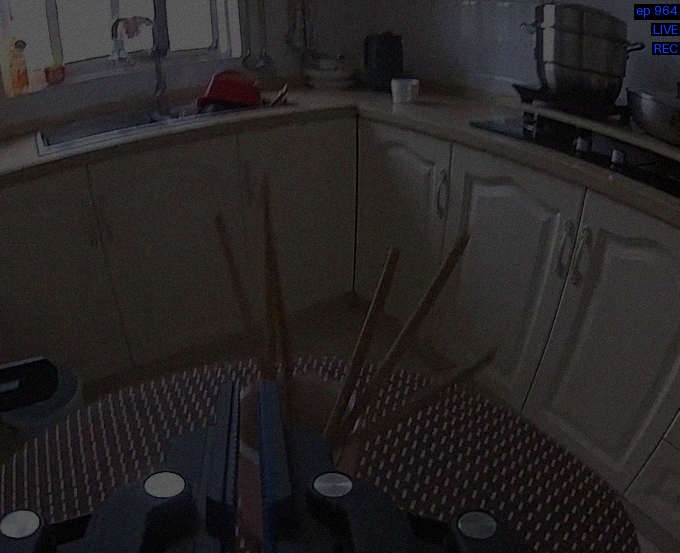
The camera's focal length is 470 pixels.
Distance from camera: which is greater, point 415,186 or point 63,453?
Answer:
Point 415,186.
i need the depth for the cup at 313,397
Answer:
0.31 m.
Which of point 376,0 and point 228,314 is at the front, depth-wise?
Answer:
Point 228,314.
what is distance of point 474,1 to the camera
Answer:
1.56 m.
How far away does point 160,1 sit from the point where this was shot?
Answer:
1.52 m.
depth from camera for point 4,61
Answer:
1.20 m.
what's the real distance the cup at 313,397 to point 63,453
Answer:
0.24 m.
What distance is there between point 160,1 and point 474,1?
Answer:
1.25 m.
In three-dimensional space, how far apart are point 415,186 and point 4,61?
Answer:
1.48 m.
